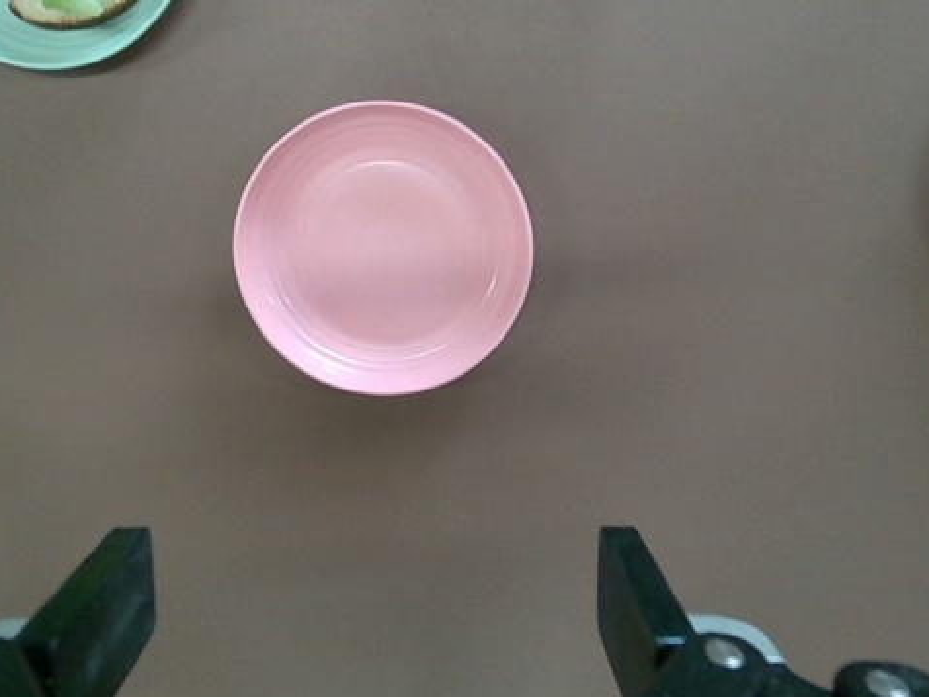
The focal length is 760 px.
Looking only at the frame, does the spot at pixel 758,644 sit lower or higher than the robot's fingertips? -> Lower.
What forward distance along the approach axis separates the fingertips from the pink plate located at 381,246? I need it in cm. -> 36.0 cm.
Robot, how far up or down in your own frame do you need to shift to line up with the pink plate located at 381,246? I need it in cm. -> 3.9 cm up.
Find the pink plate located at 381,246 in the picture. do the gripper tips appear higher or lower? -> Lower.
